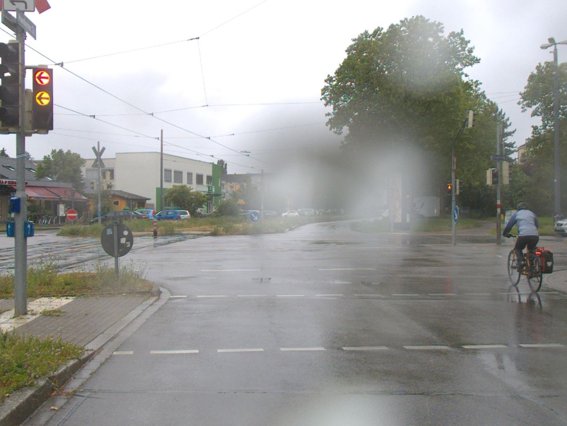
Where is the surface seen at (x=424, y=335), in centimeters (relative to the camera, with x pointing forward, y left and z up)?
(784, -170, -141)

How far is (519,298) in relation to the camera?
11.0 m

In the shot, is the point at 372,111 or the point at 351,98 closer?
the point at 372,111

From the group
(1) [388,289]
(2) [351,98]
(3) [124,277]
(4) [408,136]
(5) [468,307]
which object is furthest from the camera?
(2) [351,98]

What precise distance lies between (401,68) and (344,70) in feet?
14.8

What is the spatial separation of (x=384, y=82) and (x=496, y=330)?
50.2 metres

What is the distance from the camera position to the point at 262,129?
35900mm

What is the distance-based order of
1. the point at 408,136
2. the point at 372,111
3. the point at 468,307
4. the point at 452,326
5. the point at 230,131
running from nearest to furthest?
the point at 452,326 < the point at 468,307 < the point at 230,131 < the point at 372,111 < the point at 408,136

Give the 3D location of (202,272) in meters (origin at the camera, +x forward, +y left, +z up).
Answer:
(14.82, 1.89, -1.32)

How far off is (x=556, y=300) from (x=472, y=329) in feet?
13.3

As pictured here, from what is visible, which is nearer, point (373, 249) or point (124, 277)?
point (124, 277)

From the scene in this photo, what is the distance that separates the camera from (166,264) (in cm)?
1657

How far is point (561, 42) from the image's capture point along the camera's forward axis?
1052 centimetres

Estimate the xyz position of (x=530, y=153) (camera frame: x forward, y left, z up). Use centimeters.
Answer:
(4580, -1739, 400)

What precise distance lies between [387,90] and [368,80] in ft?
7.36

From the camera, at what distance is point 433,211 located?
7971 cm

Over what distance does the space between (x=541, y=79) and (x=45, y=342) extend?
41.7 meters

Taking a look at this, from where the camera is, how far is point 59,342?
617cm

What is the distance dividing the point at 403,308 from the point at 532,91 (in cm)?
3629

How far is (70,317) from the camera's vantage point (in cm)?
843

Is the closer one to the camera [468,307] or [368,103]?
[468,307]

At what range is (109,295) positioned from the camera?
1047 centimetres

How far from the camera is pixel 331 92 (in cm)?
5517
